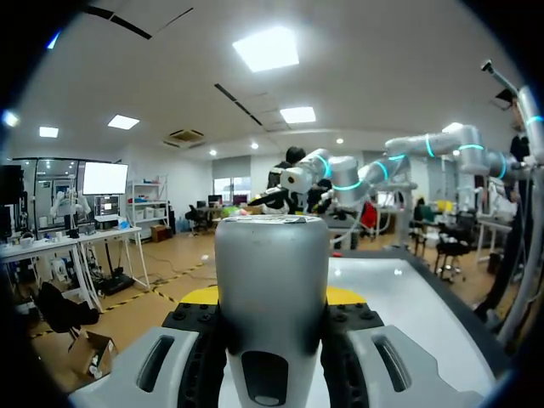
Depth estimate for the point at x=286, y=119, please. 3.27m
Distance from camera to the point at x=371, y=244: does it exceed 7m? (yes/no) no
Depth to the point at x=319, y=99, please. 2.52m
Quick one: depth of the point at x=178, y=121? 2.90m
